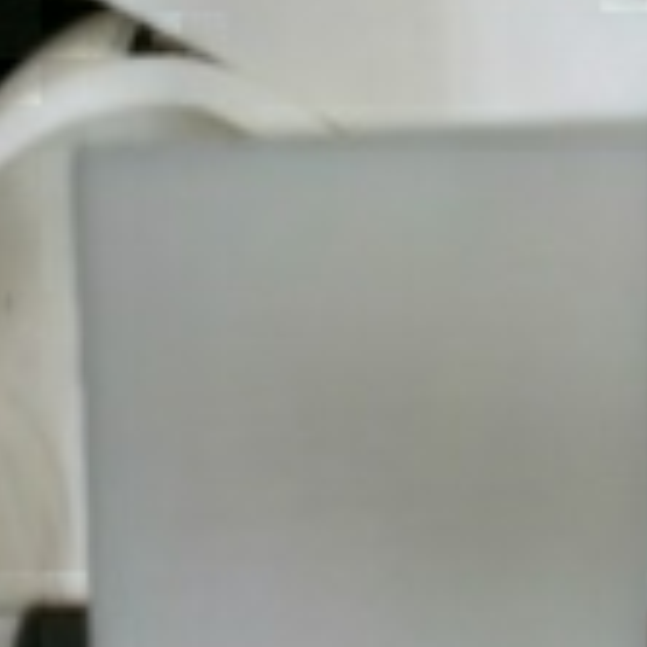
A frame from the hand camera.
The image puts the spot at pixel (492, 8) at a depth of 4.5 in.
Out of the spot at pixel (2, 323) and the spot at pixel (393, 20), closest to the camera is the spot at pixel (393, 20).
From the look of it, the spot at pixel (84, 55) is 4.7 in from the camera.
